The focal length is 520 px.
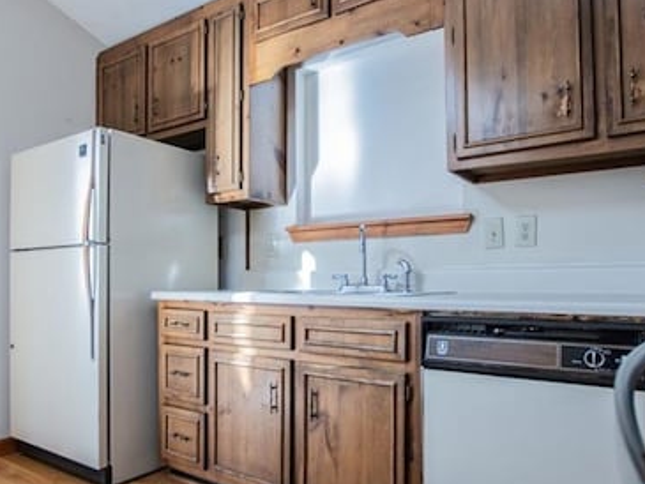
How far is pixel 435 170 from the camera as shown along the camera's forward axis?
2.30m

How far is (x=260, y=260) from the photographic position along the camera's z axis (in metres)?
2.83

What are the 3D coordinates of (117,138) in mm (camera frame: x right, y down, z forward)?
(-961, -476, 2422)

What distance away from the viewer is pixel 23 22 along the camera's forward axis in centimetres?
305

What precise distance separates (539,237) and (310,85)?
1371 millimetres

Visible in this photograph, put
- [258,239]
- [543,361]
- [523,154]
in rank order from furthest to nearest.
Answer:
[258,239] > [523,154] > [543,361]

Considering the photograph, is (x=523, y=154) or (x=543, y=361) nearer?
(x=543, y=361)

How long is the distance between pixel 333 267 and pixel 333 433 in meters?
0.91

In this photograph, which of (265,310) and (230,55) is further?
(230,55)

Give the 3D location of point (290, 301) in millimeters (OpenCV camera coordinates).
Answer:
(-127, 234, 1992)

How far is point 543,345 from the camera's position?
4.82ft

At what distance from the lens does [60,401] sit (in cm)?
244

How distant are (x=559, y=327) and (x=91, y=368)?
1957mm

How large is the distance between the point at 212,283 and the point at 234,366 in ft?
2.61

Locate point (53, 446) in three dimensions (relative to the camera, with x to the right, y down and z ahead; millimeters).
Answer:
(-1345, 1022, 2462)

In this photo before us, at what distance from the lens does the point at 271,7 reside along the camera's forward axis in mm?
2554

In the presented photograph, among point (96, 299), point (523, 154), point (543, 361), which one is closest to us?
point (543, 361)

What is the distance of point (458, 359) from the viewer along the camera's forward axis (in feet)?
5.22

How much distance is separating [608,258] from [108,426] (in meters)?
2.20

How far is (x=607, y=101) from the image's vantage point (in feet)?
5.51

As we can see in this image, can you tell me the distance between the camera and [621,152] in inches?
67.3

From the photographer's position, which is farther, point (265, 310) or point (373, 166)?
point (373, 166)

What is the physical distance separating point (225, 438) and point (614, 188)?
181 cm
